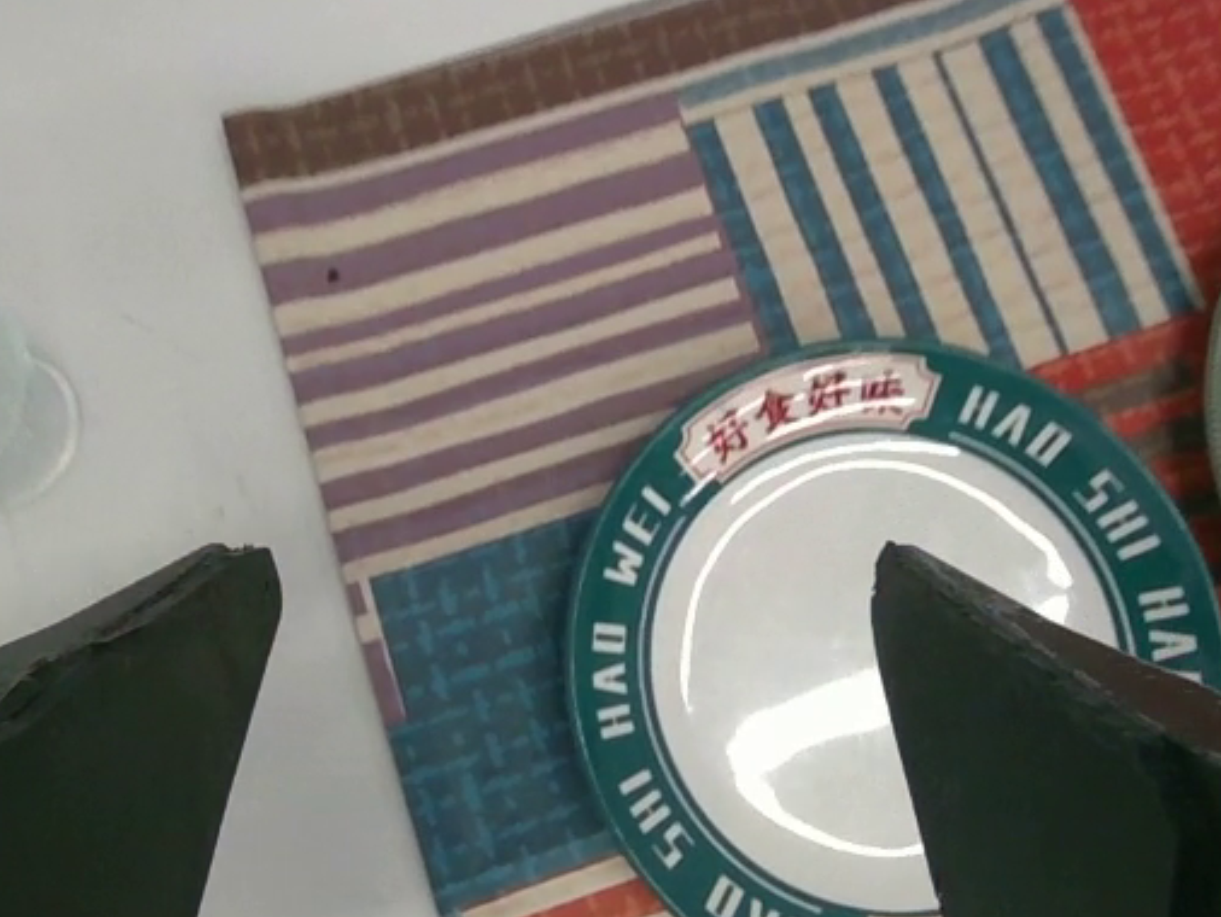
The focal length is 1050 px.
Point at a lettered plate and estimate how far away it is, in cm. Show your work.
Position in the image: (865, 445)
Opposite edges: (661, 895), (1073, 403)
Apparent span = √((1073 - 661)² + (895 - 403)²) = 642 px
Real span ≈ 19.7 cm
Distance from the camera = focal length · real span / apparent span = 1050 · 19.7 / 642 = 32.2 cm
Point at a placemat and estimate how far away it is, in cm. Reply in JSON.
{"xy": [956, 136], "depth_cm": 37.6}
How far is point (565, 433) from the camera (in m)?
0.35
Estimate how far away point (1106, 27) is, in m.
0.39
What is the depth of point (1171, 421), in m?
0.35
